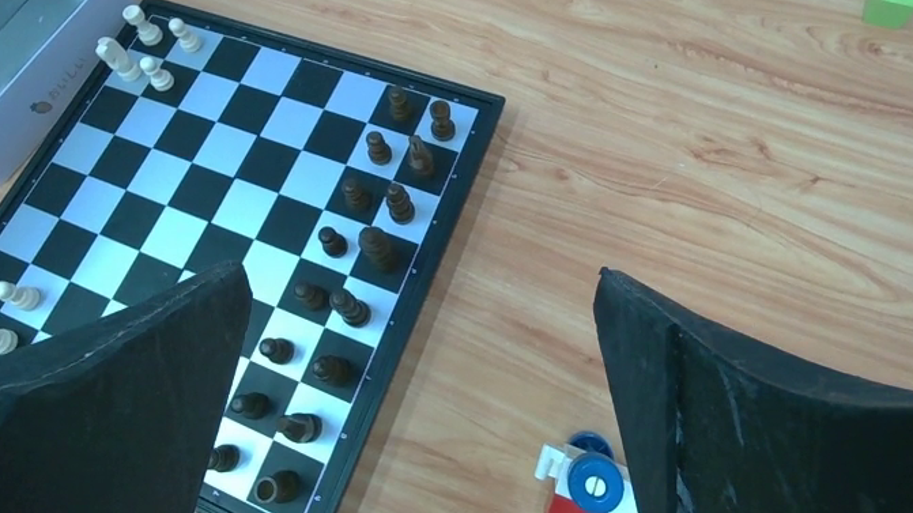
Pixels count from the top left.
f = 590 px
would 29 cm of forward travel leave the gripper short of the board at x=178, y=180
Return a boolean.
False
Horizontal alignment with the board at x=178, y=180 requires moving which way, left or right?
Left
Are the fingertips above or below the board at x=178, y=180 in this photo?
Below
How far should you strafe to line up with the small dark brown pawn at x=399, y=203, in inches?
Left by 0.9 in
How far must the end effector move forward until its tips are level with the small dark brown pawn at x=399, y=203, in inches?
6.0 in
